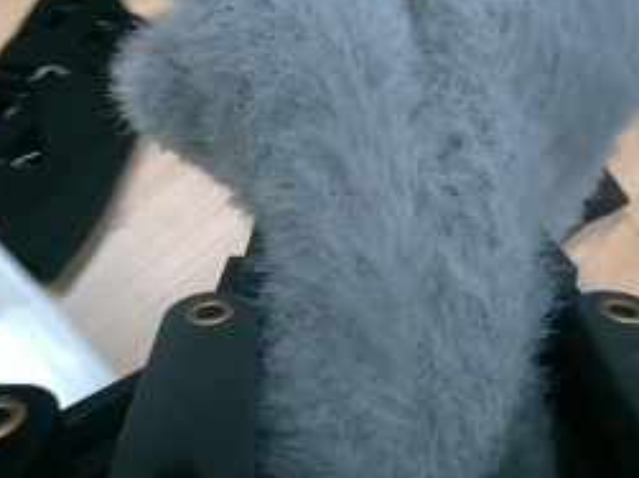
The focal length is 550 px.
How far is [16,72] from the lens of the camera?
320mm

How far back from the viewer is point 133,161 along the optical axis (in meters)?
0.323

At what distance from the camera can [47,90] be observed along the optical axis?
1.043ft

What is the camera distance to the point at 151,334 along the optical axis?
279mm

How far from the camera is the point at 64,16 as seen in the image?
1.124 feet

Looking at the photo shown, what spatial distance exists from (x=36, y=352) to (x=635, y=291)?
33.7 cm

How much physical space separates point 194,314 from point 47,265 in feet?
0.756

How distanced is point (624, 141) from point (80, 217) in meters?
0.369

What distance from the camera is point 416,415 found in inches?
2.78

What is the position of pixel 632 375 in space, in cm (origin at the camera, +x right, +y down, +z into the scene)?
(3.6, 1.6, 6.2)

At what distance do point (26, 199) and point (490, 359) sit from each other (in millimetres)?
279

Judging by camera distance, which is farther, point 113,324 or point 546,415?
point 113,324

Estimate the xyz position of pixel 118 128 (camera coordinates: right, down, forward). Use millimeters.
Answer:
(-112, -62, 314)

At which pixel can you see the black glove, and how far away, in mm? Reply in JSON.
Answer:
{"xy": [36, 143], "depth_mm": 305}

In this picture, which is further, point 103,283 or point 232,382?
point 103,283

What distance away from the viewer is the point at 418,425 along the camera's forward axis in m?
0.070

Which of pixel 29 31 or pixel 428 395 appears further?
pixel 29 31

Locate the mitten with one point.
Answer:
(418, 186)

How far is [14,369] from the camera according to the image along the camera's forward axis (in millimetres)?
259
